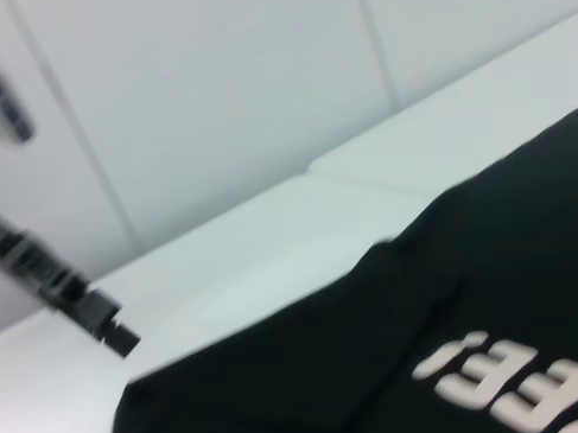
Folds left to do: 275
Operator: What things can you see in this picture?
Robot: There is a dark piece of fabric with pale lettering on a white surface, a pale panelled wall behind it, and dark gripper parts at the left edge.
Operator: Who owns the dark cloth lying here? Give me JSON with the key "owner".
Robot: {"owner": "can't tell from the photo"}
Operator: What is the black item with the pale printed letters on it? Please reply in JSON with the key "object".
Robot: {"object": "a piece of black fabric, probably a shirt"}
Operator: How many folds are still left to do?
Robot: There are 275 folds left to do.
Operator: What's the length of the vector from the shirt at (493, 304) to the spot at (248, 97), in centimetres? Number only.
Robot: 50.0
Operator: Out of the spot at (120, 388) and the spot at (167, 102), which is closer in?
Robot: spot at (120, 388)
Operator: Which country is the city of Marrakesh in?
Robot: Morocco
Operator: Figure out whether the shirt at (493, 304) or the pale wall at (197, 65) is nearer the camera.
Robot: shirt
